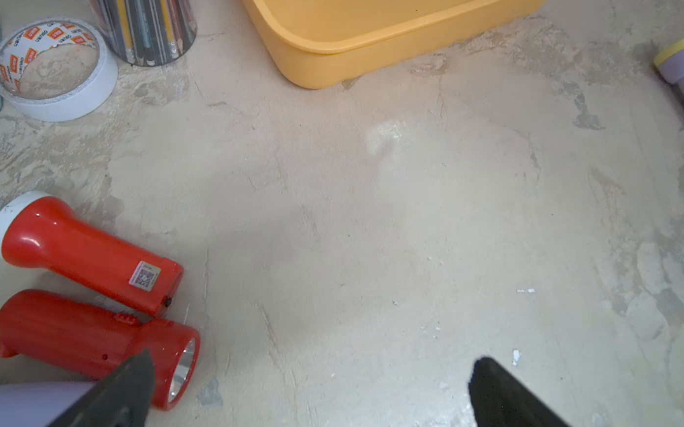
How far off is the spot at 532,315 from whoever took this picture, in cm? Close to 28.1 centimetres.
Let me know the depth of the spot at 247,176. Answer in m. That's 0.277 metres.
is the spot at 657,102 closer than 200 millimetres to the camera No.
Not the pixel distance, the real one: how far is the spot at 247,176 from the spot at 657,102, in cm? About 43.8 centimetres apart.
